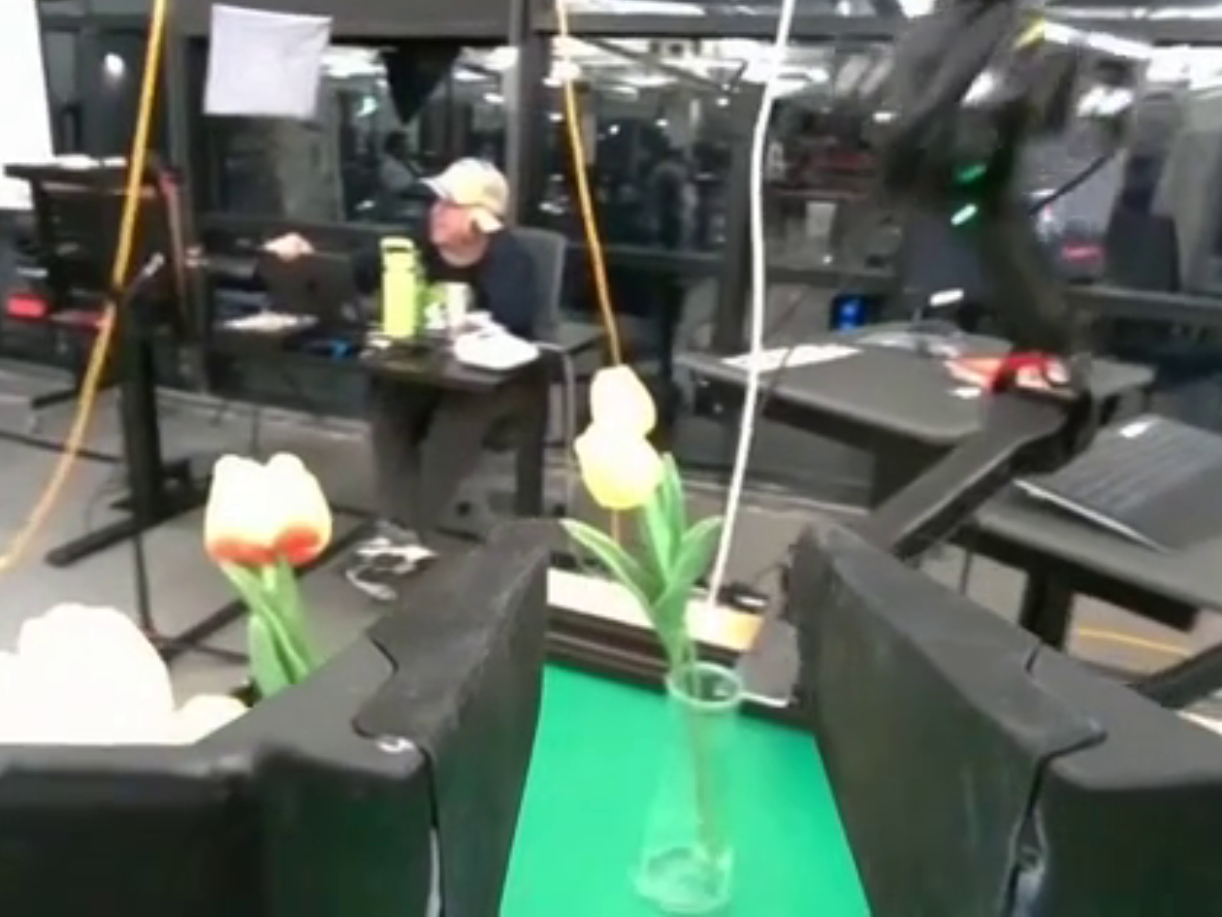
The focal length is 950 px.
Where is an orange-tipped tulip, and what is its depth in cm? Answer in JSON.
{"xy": [266, 510], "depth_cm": 36.5}
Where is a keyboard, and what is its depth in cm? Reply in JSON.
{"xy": [1165, 481], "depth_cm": 108.8}
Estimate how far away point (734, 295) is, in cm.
139.2
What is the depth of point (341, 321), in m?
2.421
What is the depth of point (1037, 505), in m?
1.067
